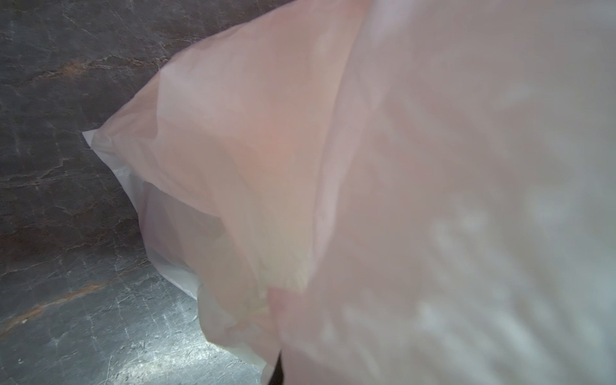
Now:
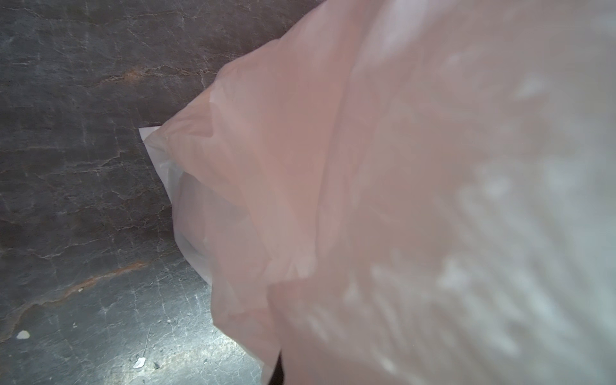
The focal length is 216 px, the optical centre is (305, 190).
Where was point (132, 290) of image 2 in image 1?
[87, 315]
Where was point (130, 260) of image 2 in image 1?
[83, 283]
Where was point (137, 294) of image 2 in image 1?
[93, 319]
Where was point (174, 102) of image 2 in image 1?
[126, 98]
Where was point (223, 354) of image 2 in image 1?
[199, 376]
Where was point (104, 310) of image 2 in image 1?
[55, 341]
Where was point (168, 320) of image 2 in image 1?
[133, 346]
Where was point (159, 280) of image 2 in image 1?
[119, 302]
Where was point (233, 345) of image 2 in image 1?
[210, 365]
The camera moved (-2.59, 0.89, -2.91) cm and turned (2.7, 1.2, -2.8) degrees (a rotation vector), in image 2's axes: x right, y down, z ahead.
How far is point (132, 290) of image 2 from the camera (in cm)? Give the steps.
Match in image 1: (87, 315)
Lens distortion: small, but non-square pixels can throw off triangulation
Estimated depth ≈ 18.9 cm
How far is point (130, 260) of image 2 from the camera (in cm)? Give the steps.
Match in image 1: (83, 283)
Lens distortion: small
Corrected for the turn = (83, 283) rotated by (-2.7, -1.2, 2.8) degrees = (64, 286)
Parallax in x = 64 - 130 = -66 px
Pixels from centre = 64 - 305 = -241 px
Depth = (focal length * move right - pixels from centre * move ahead) / parallax = (216 * (-2.59) - (-241) * (-2.91)) / (-66) = (-559.44 - 701.31) / (-66) = -1260.75 / (-66) = 19.1 cm
